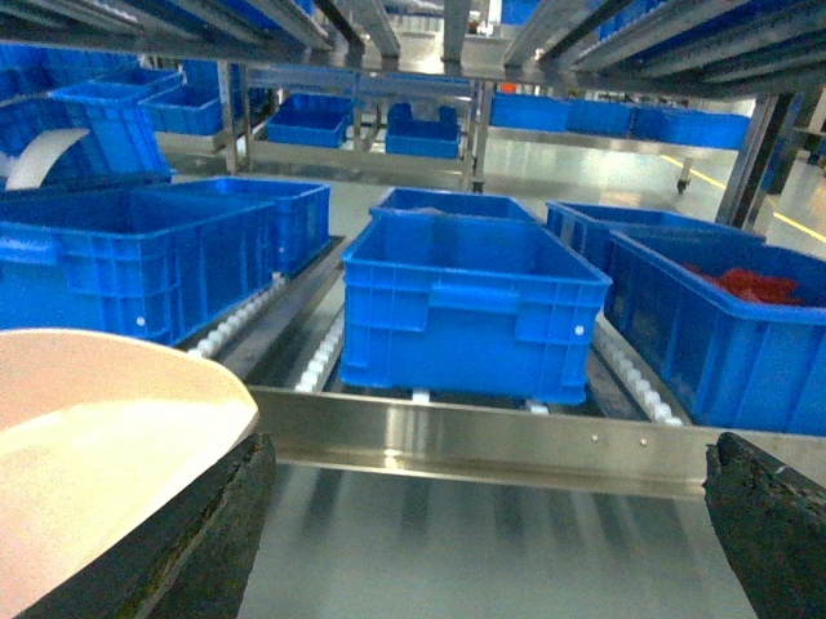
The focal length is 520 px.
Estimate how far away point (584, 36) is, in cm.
106.4
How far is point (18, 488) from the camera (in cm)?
26.4
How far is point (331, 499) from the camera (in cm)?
94.0
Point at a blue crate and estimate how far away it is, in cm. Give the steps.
Pixel: (462, 303)
Edges: (347, 296), (595, 316)
Apparent span = √((595 - 347)² + (316 - 296)²) = 249 px
Actual span ≈ 29.1 cm
Distance = focal length × actual span / apparent span = 520 × 29.1 / 249 = 60.8 cm
